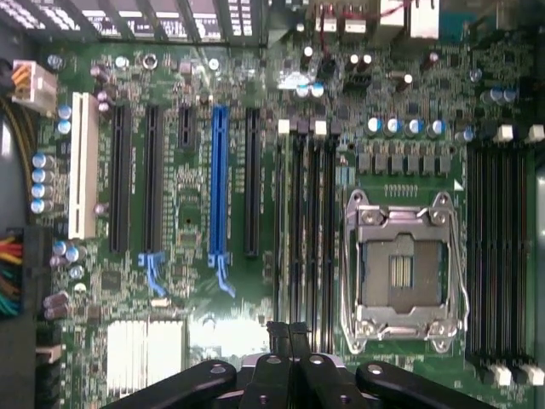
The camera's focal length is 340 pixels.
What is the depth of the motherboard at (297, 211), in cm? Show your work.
Real size ~ 31.9 cm
Edge pixels: (34, 211), (534, 211)
Apparent size = 534 - 34 = 500 px
Depth = focal length * real size / apparent size = 340 * 31.9 / 500 = 21.7 cm
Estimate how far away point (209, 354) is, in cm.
21.2
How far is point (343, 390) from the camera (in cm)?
8.2
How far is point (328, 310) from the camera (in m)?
0.213
